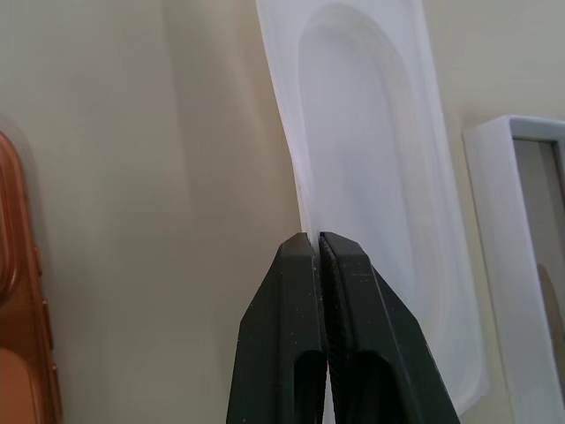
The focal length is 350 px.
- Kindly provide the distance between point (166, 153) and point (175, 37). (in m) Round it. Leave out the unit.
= 0.04
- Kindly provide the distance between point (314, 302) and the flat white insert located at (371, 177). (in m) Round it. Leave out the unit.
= 0.08
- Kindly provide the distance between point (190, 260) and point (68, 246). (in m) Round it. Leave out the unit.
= 0.03
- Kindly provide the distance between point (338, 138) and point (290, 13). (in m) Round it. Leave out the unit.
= 0.05
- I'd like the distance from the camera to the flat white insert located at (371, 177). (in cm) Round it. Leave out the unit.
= 14
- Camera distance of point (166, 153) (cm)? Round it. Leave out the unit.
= 11
